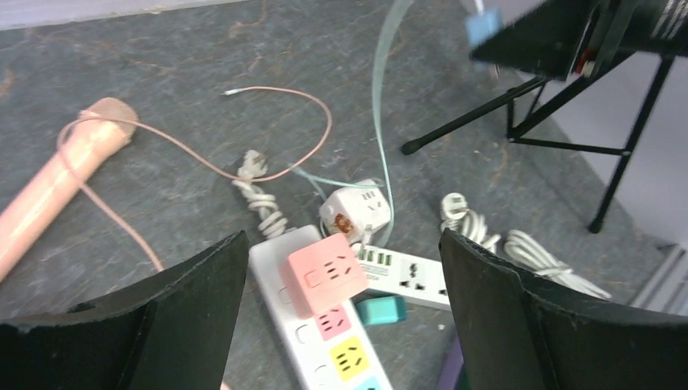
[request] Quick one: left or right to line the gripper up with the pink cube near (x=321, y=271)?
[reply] left
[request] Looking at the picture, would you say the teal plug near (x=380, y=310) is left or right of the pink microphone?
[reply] right
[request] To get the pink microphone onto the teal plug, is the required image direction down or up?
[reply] down
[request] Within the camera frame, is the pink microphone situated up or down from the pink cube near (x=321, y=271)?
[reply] up
